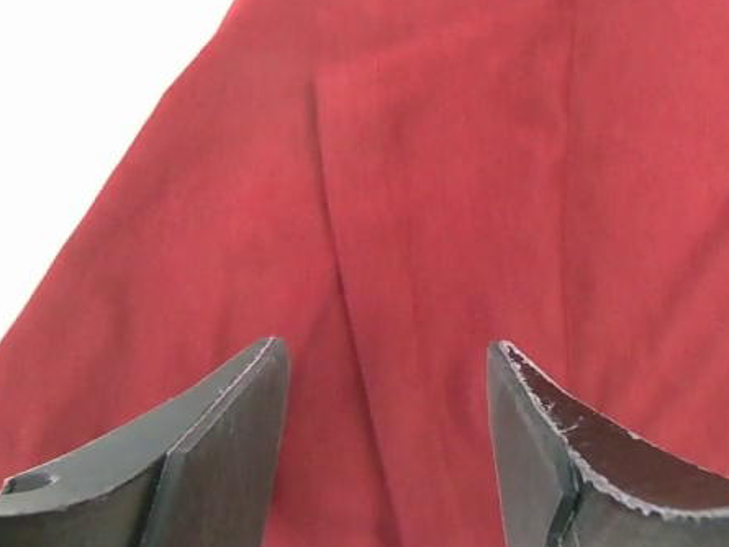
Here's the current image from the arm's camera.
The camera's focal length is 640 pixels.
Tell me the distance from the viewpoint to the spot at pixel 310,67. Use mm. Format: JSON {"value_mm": 226}
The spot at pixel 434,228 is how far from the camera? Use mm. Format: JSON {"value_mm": 229}
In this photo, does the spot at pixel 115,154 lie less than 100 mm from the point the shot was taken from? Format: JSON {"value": false}
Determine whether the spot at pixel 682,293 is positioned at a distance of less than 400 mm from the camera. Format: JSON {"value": true}
